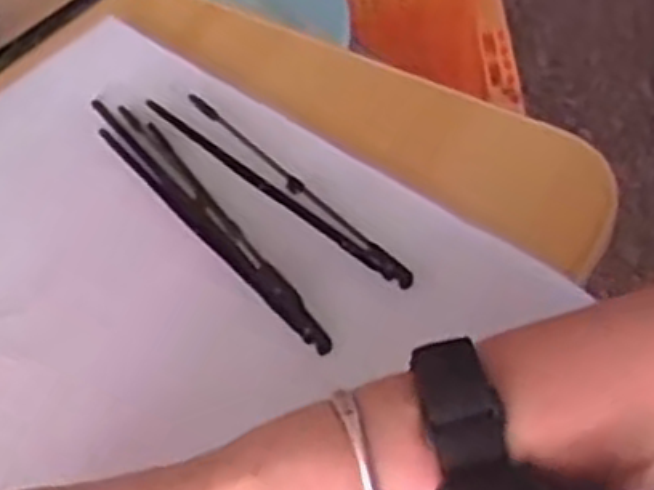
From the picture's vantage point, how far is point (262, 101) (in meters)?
0.575

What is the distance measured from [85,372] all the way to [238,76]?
0.185 metres

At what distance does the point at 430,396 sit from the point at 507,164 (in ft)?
0.750

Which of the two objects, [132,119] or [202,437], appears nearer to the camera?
[202,437]

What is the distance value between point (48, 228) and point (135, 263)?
53 millimetres

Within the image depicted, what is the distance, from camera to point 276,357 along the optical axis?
478 millimetres

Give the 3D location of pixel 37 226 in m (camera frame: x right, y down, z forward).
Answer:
(-0.143, -0.009, 0.546)

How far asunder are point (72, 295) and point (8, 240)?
0.164 ft

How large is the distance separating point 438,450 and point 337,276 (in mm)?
165

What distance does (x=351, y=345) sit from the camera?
0.471 metres

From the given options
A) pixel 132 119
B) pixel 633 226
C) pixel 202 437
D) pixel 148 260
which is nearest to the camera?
pixel 202 437

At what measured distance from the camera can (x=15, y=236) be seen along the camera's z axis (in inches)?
21.44

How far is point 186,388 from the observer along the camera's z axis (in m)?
0.483

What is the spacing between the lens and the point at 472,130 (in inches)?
21.90

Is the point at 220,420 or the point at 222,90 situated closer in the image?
the point at 220,420

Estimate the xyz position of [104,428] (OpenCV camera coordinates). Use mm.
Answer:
(-97, 81, 481)

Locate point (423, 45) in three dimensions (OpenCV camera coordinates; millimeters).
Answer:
(128, -264, 1378)

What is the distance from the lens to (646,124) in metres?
1.522

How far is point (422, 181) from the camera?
21.41 inches

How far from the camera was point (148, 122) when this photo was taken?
0.570 m

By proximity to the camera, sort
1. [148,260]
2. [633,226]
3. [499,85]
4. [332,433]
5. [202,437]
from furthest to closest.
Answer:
1. [633,226]
2. [499,85]
3. [148,260]
4. [202,437]
5. [332,433]

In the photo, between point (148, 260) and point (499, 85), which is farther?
point (499, 85)

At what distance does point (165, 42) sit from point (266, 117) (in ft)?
0.292
